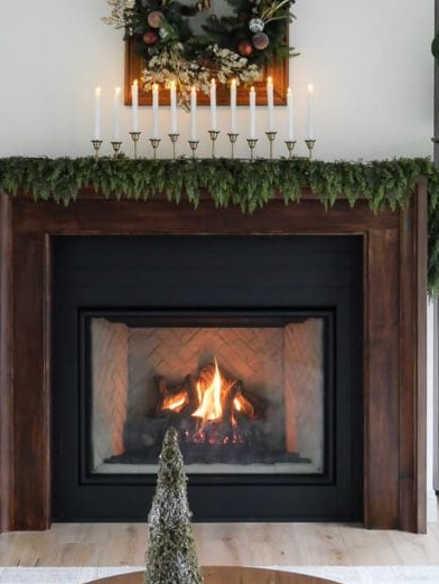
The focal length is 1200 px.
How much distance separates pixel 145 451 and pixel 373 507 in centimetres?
94

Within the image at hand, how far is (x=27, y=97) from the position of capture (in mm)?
4757

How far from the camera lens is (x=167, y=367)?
4.93m

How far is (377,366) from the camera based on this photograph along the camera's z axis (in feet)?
15.5

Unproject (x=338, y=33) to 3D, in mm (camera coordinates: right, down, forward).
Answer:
(479, -1038, 4742)

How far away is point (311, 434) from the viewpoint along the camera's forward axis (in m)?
4.92

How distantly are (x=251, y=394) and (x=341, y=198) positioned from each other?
2.99 feet

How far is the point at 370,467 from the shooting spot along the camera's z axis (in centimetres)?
478

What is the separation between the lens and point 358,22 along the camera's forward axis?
186 inches

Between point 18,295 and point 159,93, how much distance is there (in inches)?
38.6

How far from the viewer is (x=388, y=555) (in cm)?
451

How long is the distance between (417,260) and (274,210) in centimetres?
59

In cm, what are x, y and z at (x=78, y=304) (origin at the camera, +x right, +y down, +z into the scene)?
(-56, 5, 478)

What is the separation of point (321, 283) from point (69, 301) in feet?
3.30

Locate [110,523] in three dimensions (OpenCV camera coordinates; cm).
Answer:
(-44, 92, 488)

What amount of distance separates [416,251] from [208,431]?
112 centimetres

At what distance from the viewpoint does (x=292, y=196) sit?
15.0ft

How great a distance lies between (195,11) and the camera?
462 cm
